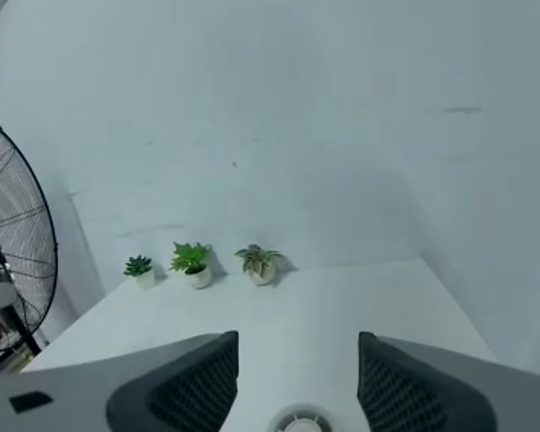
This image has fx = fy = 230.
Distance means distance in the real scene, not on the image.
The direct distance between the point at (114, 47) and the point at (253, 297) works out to 666 millimeters.
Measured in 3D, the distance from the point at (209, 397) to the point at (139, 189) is 564 millimeters.
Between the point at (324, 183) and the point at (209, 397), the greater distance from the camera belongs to the point at (324, 183).
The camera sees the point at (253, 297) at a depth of 432 millimeters.
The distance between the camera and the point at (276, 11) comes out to 358 millimeters.
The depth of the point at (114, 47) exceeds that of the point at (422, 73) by 118 millimeters.
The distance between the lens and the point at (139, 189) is 534 millimeters.
